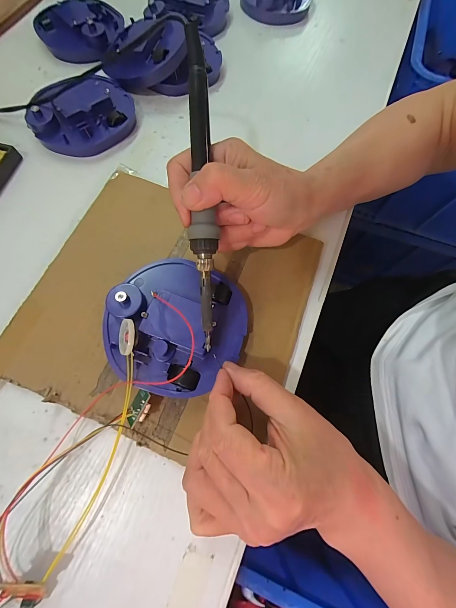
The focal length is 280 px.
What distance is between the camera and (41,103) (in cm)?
28.0

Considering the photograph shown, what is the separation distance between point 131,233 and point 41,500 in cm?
21.8

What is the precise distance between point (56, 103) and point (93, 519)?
374 mm

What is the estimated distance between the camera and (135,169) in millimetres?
291

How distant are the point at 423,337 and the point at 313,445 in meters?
0.199

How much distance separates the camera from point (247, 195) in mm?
176

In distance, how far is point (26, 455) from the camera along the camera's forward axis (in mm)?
214

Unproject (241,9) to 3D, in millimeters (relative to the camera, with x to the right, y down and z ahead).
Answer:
(21, -429, 379)

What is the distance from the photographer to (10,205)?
27.5cm

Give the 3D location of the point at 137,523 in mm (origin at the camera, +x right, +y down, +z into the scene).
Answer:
(-62, 151, 204)

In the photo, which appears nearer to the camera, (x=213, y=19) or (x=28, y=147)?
(x=28, y=147)

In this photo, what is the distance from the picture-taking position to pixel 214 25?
0.361m

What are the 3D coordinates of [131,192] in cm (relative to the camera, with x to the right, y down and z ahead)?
(-9.6, -11.3, 27.5)

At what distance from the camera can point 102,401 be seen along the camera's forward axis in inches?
8.63

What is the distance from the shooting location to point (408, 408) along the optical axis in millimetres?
271

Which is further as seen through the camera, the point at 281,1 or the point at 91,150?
the point at 281,1

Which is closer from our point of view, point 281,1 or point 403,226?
point 281,1

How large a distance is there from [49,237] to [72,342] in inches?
4.40

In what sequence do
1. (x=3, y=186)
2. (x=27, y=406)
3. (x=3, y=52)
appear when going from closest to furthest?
1. (x=27, y=406)
2. (x=3, y=186)
3. (x=3, y=52)

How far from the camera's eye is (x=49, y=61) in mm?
337

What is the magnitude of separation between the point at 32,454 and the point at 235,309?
183mm

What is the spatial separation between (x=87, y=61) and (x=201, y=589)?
0.538m

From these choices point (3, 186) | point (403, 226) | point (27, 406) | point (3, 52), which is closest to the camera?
point (27, 406)
